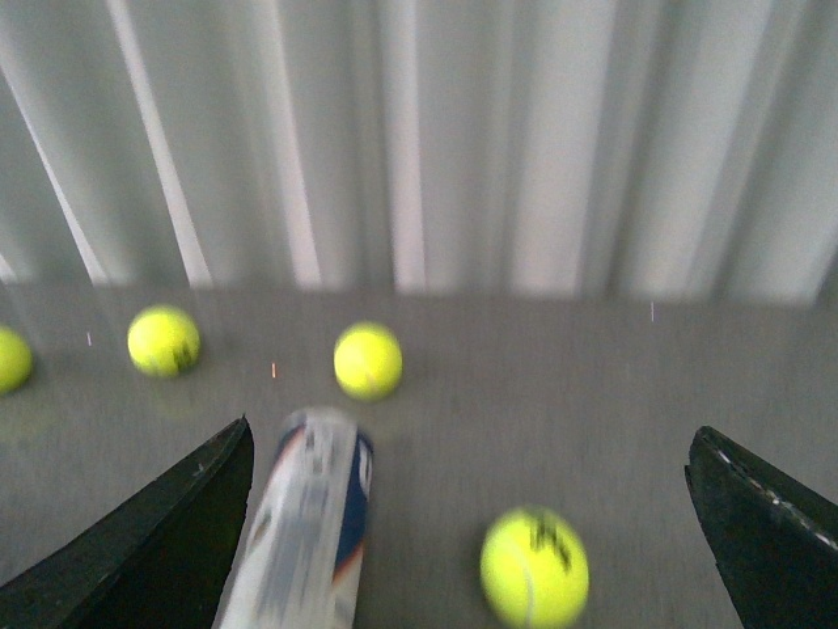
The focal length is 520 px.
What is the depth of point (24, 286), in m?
0.742
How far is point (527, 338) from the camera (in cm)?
62.4
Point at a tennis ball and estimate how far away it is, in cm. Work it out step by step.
Pixel: (533, 562)
Opposite edges: (481, 568), (587, 568)
Span in pixels = 587 - 481 = 106 px
True span ≈ 6.5 cm
Distance from the camera = focal length * true span / span in pixels = 520 * 6.5 / 106 = 31.9 cm
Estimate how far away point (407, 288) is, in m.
0.727
